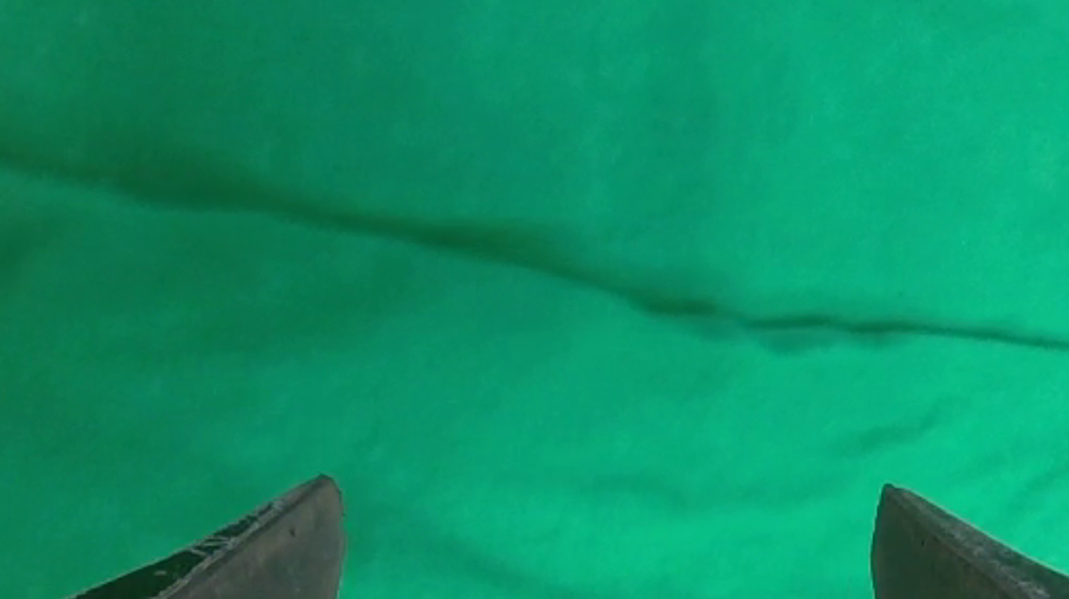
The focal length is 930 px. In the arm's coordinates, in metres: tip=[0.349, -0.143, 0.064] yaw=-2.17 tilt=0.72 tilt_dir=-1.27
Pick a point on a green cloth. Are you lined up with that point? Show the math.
Green cloth: pixel (624, 209)
Where the gripper would land if it went straight down: (481, 400)
Gap right in the picture ≈ 0.033 m
Gap up in the picture ≈ 0.038 m
Picture right, in the arm's axes = (cos(yaw), sin(yaw)) = (cos(-2.17), sin(-2.17)) = (-0.564, -0.826)
Picture up, in the arm's axes = (-sin(yaw), cos(yaw)) = (0.826, -0.564)
Move = gap right × picture right + gap up × picture up = 0.033 × (-0.564, -0.826) + 0.038 × (0.826, -0.564) = (0.013, -0.049) m
Goal = tip + move = (0.349, -0.143) + (0.013, -0.049) = (0.362, -0.192) m
Distance to move = √(0.013² + (-0.049)²) = 0.051 m
Lined up (within 0.02 m)? 0.051 ≥ 0.02, so no
